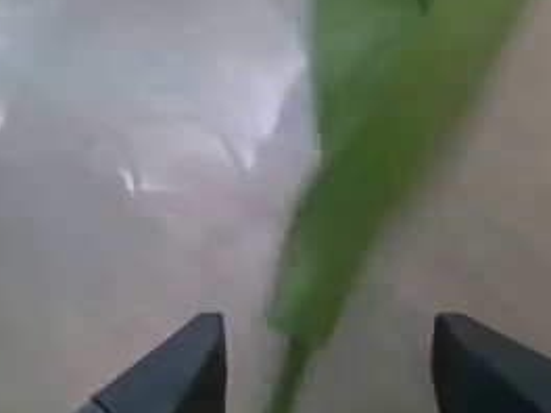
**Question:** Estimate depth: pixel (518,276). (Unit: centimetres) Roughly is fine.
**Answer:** About 11 centimetres from the camera.

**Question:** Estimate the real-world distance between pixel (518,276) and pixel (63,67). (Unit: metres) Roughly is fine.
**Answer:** They're about 0.10 metres apart.

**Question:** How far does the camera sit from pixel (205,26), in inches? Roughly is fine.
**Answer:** 5 inches.

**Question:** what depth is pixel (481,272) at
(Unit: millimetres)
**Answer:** I'd estimate 111 millimetres.

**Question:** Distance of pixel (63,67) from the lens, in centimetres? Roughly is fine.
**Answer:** Its depth is about 14 centimetres.

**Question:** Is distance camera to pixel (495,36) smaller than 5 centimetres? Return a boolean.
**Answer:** False

